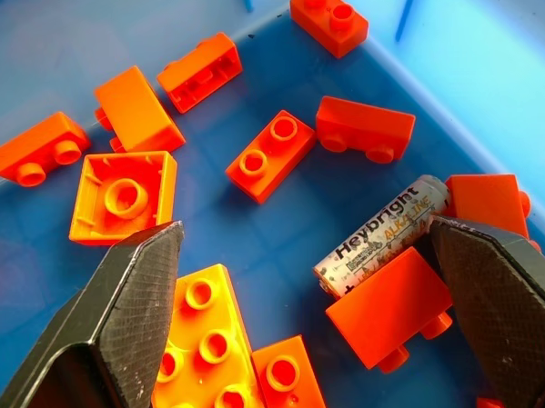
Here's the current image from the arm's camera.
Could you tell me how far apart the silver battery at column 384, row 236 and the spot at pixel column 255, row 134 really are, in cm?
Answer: My estimate is 6.3 centimetres.
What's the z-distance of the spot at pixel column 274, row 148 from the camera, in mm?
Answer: About 129 millimetres from the camera.
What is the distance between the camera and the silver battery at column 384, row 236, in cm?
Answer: Roughly 11.2 centimetres from the viewpoint.
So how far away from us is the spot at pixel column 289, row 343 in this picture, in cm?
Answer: It's roughly 10.6 centimetres from the lens.
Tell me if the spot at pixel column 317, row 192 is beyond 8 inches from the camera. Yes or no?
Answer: No
